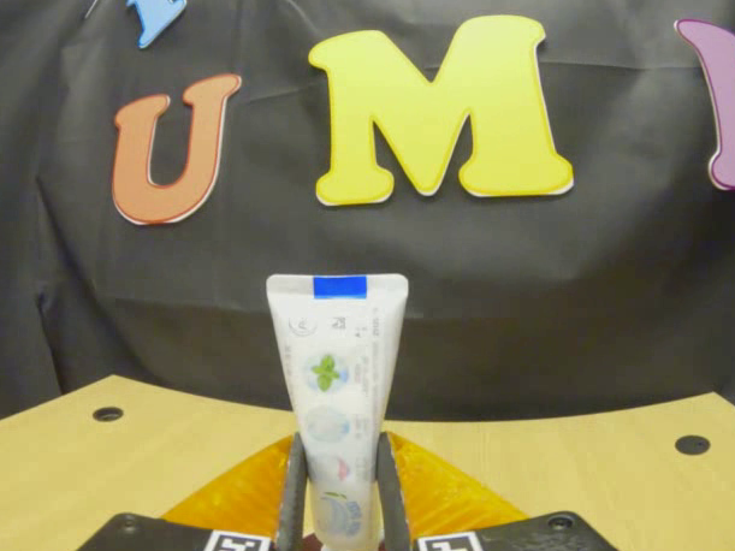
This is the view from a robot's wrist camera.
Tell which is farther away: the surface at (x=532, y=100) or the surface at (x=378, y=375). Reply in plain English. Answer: The surface at (x=532, y=100) is further away.
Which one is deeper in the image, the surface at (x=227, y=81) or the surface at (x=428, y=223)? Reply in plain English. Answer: The surface at (x=227, y=81), I'd say.
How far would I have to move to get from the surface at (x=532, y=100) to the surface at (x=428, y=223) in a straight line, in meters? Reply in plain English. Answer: Roughly 0.239 metres.
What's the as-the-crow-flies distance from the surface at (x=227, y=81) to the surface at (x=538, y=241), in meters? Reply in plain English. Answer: Roughly 0.583 metres in a straight line.
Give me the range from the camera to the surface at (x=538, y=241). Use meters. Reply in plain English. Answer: It's about 0.449 metres away.
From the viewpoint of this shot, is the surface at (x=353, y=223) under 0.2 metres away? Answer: No.
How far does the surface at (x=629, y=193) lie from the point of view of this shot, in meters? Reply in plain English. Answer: Its depth is about 0.396 metres.
